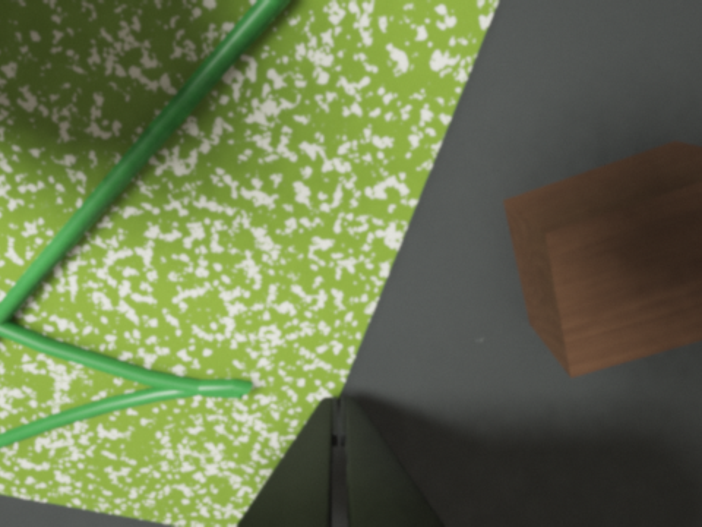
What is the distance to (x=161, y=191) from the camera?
0.106 m

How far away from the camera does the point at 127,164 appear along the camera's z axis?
0.098 m

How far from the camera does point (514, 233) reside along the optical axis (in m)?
0.113

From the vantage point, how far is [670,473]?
6.22 inches

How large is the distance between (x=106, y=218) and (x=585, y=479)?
175mm

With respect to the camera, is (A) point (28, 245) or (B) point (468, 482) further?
(B) point (468, 482)

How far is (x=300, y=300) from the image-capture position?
0.397 ft

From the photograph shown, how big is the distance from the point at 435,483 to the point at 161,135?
0.461 feet

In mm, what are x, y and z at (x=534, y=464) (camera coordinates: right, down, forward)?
(63, 69, 153)

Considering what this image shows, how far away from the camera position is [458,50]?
9.7 centimetres

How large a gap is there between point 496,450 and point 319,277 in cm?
8.8

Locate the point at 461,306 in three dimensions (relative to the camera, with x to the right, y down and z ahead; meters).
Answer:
(0.031, 0.012, 0.125)

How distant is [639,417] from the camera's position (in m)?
0.146

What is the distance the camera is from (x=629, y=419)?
14.6cm

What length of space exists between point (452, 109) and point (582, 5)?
3.3 cm
